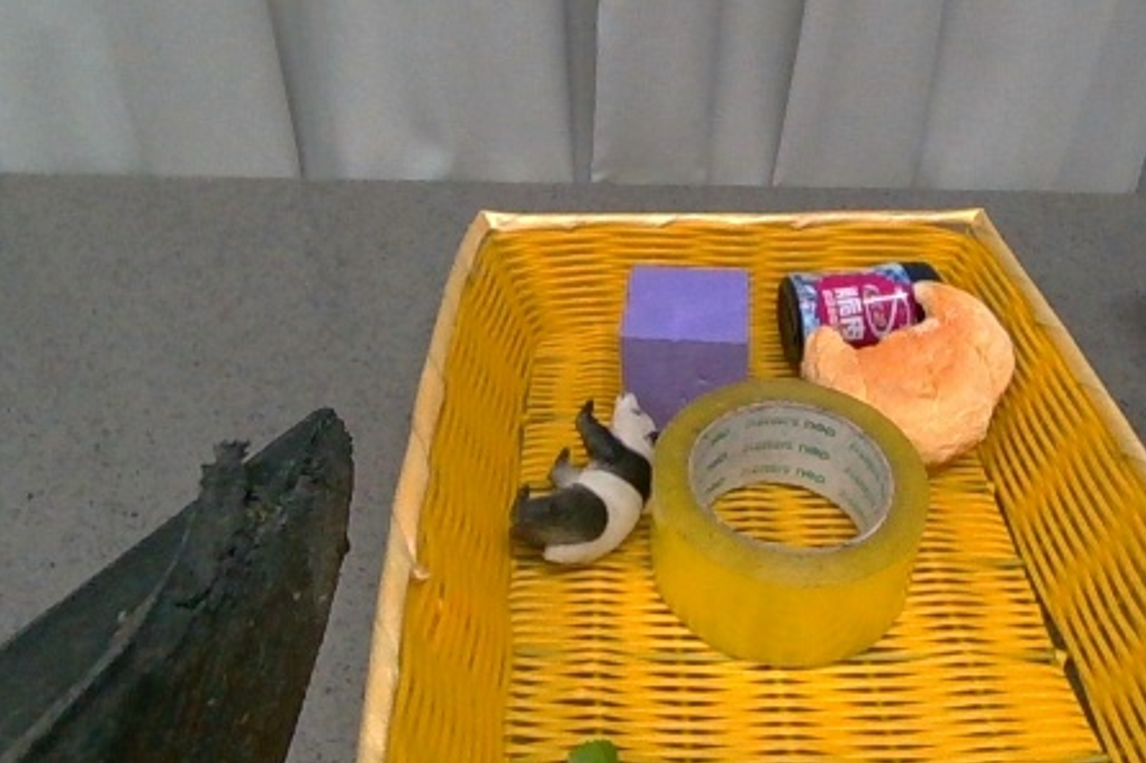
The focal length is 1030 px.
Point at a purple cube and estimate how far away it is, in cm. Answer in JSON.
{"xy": [684, 332], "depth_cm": 45.1}
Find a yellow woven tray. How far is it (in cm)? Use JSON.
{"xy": [1062, 700], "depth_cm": 37.6}
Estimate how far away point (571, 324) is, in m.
0.55
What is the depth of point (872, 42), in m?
0.64
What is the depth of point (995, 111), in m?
0.69
